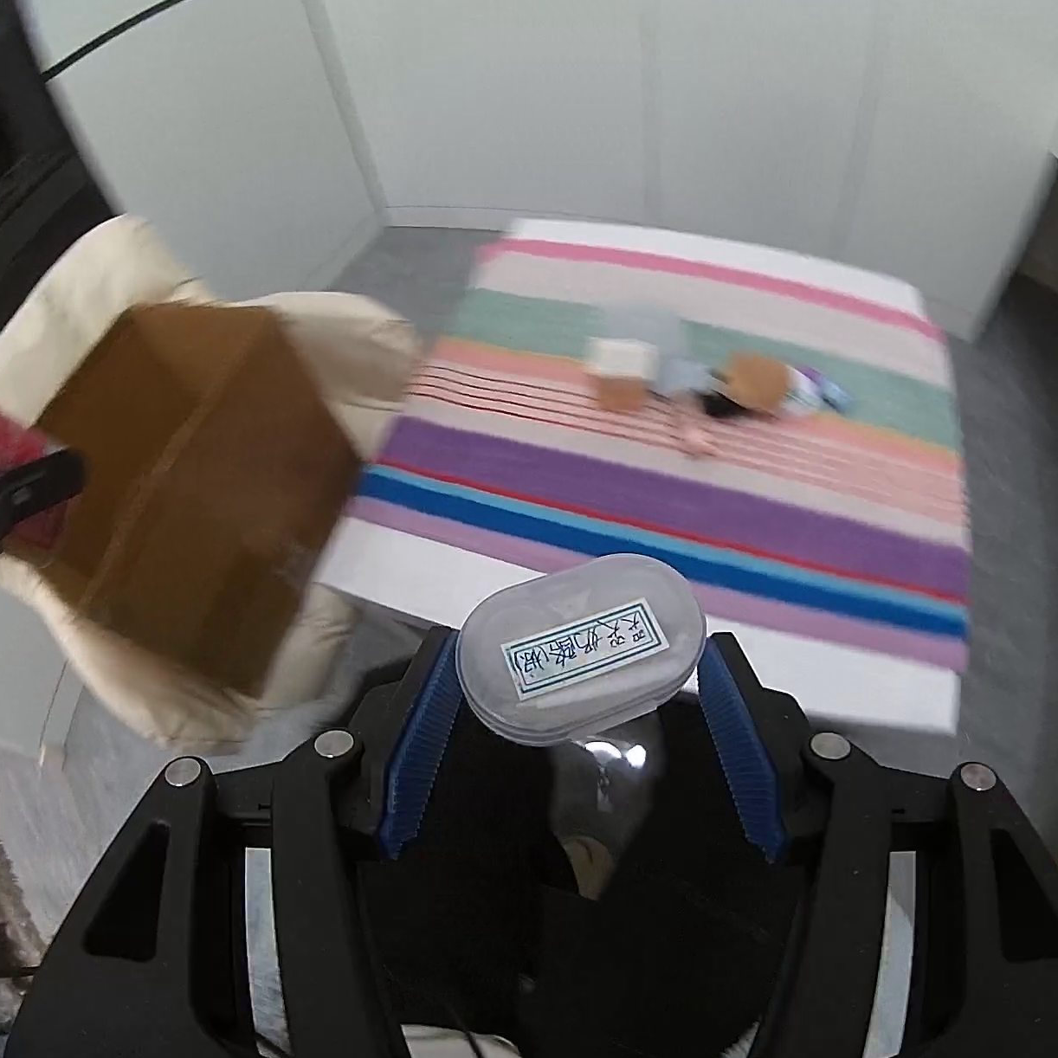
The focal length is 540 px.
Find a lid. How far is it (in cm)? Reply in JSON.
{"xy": [575, 652], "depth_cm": 11.2}
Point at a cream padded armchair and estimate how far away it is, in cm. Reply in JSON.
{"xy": [358, 347], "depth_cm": 52.2}
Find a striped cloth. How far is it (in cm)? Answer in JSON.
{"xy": [825, 526], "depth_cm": 41.4}
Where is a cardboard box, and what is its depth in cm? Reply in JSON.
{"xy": [224, 472], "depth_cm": 33.8}
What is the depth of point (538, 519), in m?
0.441
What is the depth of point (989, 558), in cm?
82.7
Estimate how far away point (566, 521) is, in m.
0.438
